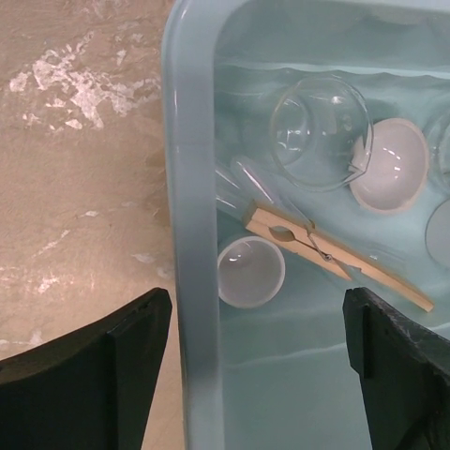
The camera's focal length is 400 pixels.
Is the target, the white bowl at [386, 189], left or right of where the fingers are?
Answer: right
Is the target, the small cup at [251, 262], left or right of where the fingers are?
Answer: left
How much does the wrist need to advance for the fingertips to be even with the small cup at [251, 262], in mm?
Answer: 78 mm
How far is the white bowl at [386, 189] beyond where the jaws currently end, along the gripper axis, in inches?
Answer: 5.2 in
